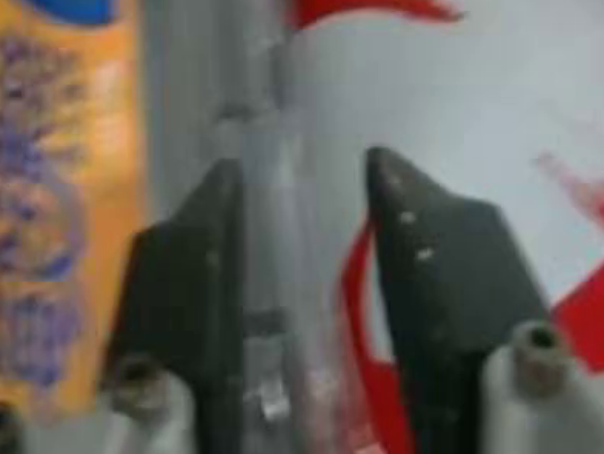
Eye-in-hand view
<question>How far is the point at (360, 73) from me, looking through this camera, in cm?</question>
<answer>The point at (360, 73) sits about 28.3 centimetres away.</answer>
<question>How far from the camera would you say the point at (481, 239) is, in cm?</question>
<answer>Around 11.1 centimetres.</answer>
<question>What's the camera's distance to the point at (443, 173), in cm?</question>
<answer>About 23.7 centimetres from the camera.</answer>
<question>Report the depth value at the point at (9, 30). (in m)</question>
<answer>I'd estimate 0.147 metres.</answer>
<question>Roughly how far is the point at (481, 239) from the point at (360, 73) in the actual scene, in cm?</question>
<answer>Straight line: 17.8 centimetres.</answer>
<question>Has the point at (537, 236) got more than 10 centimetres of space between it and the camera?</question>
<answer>Yes</answer>
